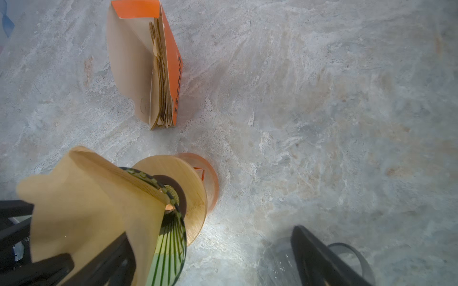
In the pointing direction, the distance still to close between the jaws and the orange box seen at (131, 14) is 158 mm.
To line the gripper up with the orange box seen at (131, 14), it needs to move 92 mm to the left.
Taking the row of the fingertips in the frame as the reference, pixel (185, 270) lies below it.
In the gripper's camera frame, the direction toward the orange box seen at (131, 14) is up.
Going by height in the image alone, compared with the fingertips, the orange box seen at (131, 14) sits higher.
